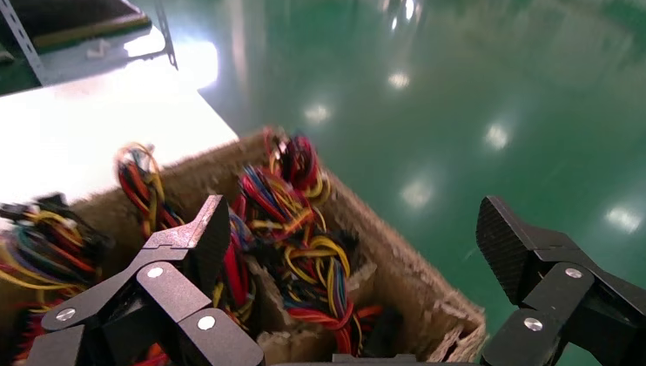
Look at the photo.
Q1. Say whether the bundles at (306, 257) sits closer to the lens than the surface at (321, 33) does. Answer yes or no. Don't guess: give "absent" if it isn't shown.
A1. yes

